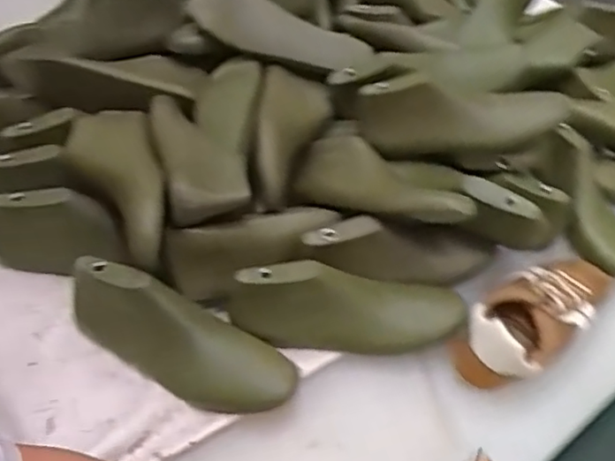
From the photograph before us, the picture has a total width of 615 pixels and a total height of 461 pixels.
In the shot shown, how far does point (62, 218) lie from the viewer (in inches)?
28.60

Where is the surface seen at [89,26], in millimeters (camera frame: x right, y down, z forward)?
(-323, -303, 941)

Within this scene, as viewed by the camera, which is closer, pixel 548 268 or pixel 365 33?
pixel 548 268

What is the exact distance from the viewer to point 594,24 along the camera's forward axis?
1.045 m

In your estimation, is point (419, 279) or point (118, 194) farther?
point (419, 279)

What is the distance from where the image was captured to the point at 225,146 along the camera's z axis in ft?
2.591

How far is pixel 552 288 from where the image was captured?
0.732 meters

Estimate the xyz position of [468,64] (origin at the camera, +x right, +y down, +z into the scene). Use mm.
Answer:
(226, -232, 846)

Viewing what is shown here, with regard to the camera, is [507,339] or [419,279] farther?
[419,279]

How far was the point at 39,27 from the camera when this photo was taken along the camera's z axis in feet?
3.170

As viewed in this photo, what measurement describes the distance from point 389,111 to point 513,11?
0.412m

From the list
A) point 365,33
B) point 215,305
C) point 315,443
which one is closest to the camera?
point 315,443

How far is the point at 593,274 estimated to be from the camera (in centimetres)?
77.6

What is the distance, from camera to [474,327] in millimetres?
673

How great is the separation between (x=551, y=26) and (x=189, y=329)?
0.876m

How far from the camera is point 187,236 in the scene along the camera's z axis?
2.278 ft

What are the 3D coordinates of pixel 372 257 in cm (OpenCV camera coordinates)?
(7.7, 3.2, 72.3)

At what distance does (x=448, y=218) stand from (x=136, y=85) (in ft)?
1.499

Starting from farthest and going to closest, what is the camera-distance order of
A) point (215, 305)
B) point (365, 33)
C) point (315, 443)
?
point (365, 33) → point (215, 305) → point (315, 443)

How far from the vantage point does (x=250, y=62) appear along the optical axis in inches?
34.25

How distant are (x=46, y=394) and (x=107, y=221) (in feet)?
0.645

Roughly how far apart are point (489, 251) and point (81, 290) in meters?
0.511

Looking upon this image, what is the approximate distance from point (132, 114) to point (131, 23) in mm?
183
